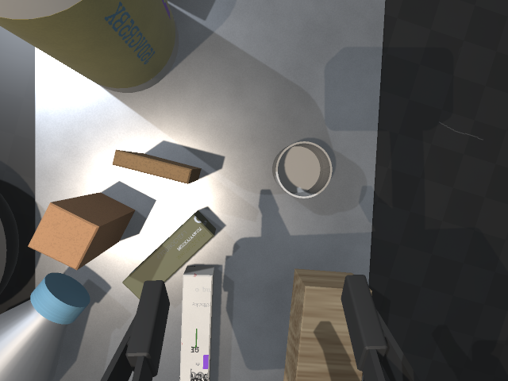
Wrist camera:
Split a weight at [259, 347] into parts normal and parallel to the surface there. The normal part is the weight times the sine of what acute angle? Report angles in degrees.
approximately 90 degrees
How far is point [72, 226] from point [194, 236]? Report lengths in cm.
approximately 7.1cm
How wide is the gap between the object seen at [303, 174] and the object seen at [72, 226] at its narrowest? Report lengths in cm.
approximately 9.5cm
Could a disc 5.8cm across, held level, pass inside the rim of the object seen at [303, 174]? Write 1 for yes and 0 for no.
0
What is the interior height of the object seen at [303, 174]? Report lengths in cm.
approximately 2.4cm
